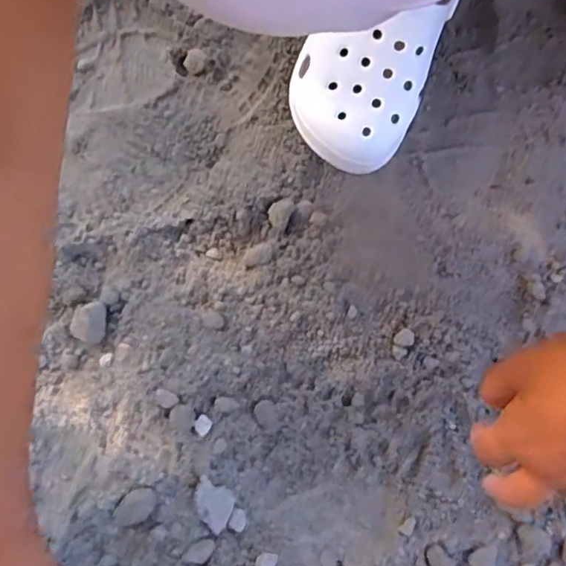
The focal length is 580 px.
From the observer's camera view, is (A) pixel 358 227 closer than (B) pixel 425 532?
No

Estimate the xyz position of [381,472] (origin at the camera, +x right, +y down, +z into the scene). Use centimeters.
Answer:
(7.6, 14.6, 44.2)

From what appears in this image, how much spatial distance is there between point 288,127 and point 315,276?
0.133 meters

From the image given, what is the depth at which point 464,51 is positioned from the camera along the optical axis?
0.503m

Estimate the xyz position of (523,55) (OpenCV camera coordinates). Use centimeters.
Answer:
(21.4, -20.2, 49.8)

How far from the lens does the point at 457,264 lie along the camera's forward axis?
0.479m

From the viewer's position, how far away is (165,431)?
1.472ft

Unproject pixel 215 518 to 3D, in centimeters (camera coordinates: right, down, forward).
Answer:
(-4.9, 17.1, 42.7)

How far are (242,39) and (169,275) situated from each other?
221 millimetres

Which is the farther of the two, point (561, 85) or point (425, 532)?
point (561, 85)

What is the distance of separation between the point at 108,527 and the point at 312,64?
1.301 ft

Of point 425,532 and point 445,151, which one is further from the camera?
point 445,151

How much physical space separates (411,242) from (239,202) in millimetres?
149

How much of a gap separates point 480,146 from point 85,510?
0.432 m

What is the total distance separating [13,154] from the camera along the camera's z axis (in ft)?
0.916

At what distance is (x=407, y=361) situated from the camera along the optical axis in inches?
18.18

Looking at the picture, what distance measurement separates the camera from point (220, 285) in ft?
1.569

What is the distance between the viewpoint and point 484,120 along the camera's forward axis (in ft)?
1.616

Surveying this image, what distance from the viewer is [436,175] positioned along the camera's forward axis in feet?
1.605

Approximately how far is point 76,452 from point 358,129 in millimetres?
334

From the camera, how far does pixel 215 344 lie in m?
0.466
